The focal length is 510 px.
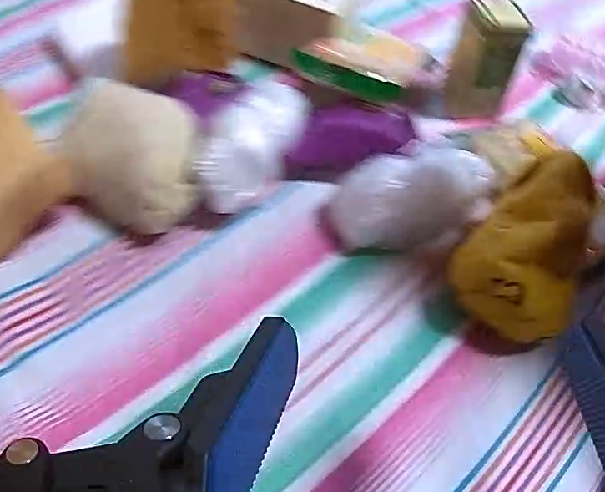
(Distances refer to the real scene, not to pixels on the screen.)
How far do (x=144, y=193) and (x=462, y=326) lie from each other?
0.148 meters

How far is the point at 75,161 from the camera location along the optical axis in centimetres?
21.7

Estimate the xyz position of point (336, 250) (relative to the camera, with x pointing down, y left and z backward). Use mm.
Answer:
(2, -16, -236)

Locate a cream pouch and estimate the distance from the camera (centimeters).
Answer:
(131, 153), 20.8 centimeters

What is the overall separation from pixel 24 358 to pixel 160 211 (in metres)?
0.089

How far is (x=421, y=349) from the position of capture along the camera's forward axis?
0.211 meters

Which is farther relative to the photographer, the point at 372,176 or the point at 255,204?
the point at 255,204

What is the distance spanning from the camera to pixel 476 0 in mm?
245

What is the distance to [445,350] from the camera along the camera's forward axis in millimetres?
211

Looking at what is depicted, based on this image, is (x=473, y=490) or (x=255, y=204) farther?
(x=255, y=204)

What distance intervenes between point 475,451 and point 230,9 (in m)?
0.233

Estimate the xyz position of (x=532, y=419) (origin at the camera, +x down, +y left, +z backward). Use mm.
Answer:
(76, -93, -193)

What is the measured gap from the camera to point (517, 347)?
0.693ft

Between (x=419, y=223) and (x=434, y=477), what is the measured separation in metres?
0.109

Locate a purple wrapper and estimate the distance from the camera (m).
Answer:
(344, 134), 0.237 m

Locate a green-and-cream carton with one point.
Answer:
[485,55]

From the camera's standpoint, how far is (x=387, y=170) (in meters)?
0.221

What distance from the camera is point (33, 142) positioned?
195mm

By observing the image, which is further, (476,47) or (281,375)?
(476,47)

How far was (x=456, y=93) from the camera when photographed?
0.919 feet

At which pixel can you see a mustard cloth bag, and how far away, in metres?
[524,251], 0.186 metres
